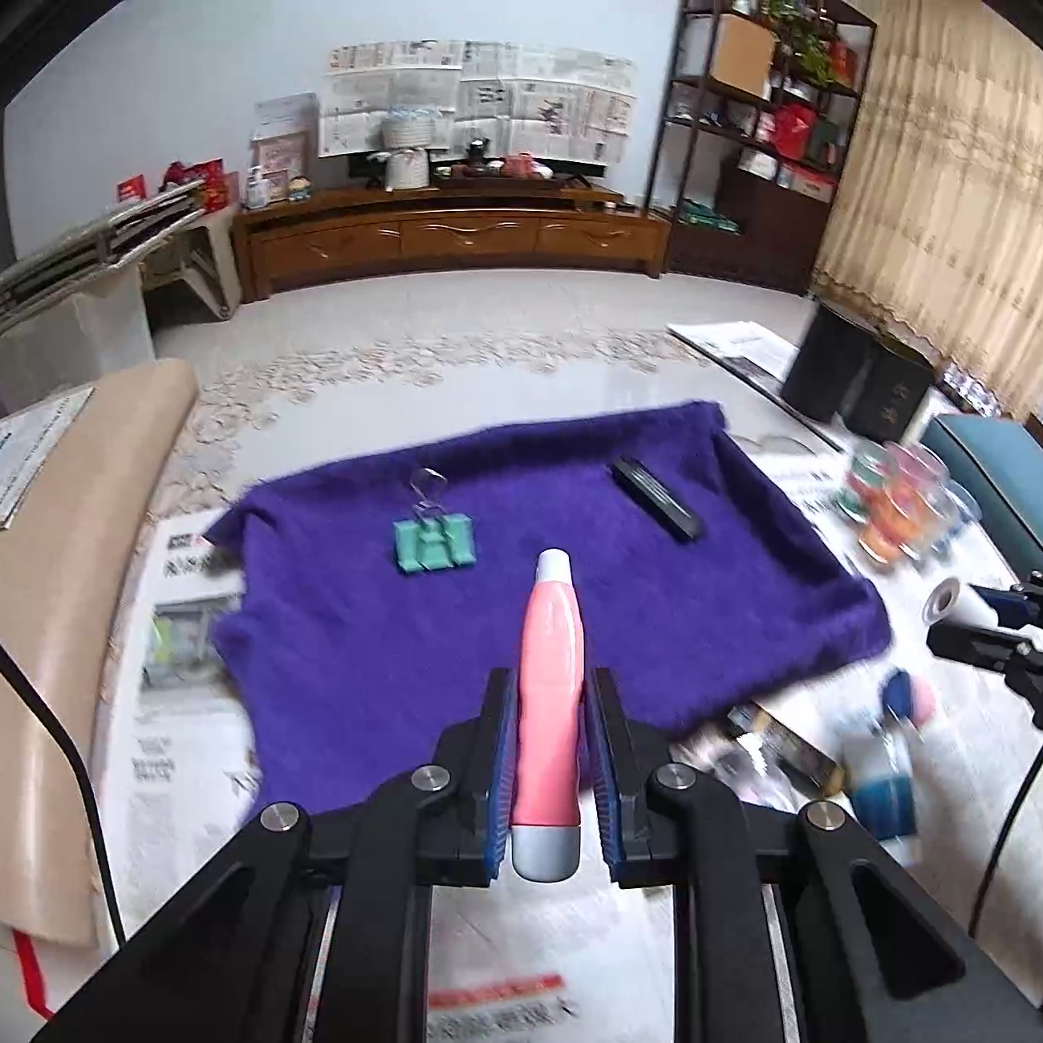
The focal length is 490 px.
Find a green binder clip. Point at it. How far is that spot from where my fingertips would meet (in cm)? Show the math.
Where the fingertips would meet: at (548, 687), depth ≈ 13.1 cm
Green binder clip: at (434, 541), depth ≈ 27.1 cm
Forward = object depth − fingertip depth = 27.1 − 13.1 = 14.0 cm
Right of the fingertips ≈ -6.4 cm
Down from the fingertips ≈ -4.5 cm
Distance = √(forward² + right² + down²) = √(14.0² + (-6.4)² + (-4.5)²) = 16.0 cm
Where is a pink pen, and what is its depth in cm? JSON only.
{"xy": [545, 809], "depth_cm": 10.2}
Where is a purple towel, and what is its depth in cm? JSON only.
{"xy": [354, 660], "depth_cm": 23.1}
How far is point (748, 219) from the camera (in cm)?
191.3
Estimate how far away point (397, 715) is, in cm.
21.7
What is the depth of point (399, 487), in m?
0.297
